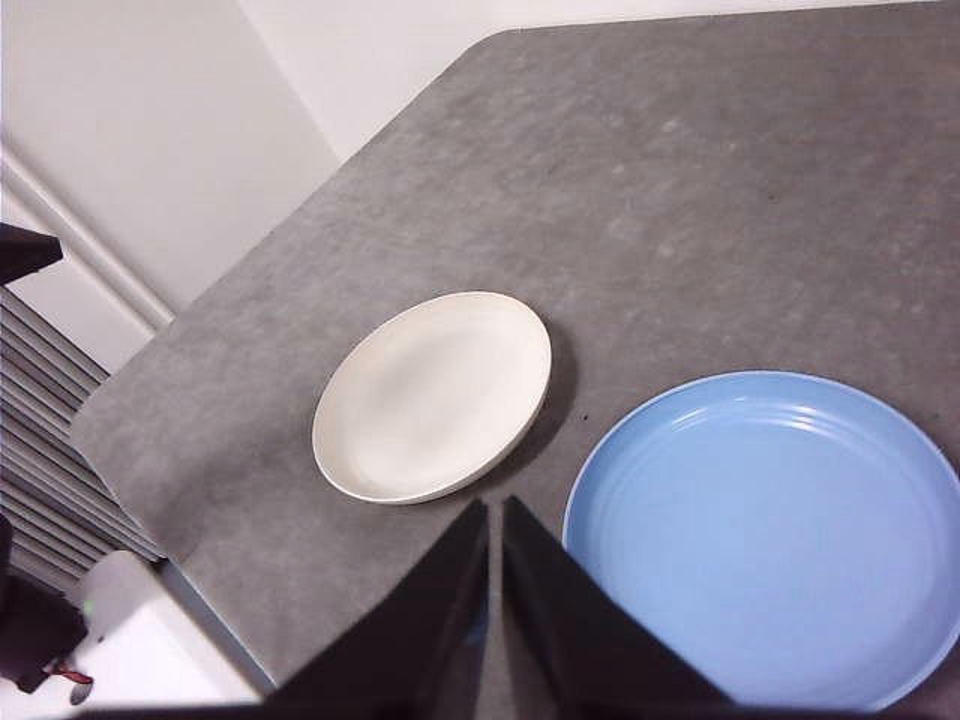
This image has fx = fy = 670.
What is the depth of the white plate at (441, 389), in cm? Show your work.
Real size ≈ 19.6 cm
Edges: (333, 483), (533, 313)
Apparent size = √((533 - 333)² + (483 - 313)²) = 262 px
Distance from the camera = focal length × real size / apparent size = 670 × 19.6 / 262 = 50.1 cm
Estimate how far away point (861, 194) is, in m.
0.501
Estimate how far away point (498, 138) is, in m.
0.775
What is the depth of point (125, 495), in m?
0.613
